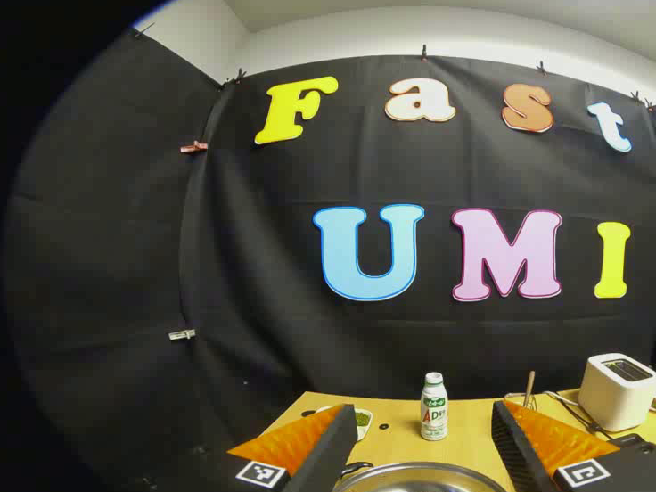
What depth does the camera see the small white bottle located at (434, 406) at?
Around 0.492 m.

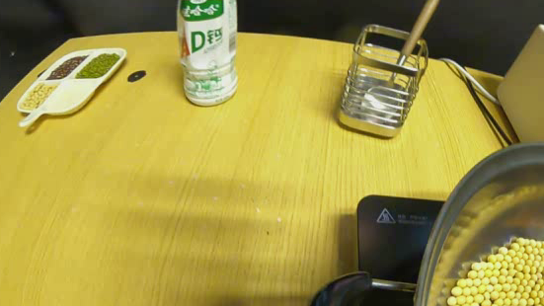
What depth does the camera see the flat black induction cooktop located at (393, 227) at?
Around 0.192 m.

